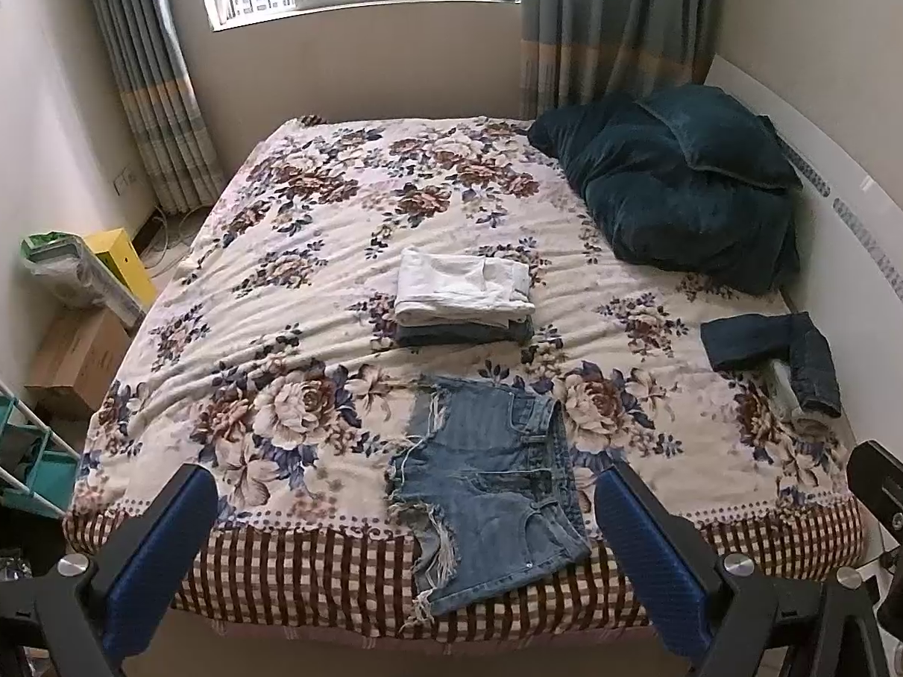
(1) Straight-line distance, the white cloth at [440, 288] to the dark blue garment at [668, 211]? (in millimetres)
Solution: Around 668 millimetres, point to point.
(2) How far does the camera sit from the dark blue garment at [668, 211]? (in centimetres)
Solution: 104.4 centimetres or so.
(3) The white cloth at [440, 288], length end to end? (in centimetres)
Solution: It comes to about 29.4 centimetres.
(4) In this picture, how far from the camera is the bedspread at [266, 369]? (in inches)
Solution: 38.3 inches.
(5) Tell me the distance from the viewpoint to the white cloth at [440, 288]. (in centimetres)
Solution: That's 99.0 centimetres.
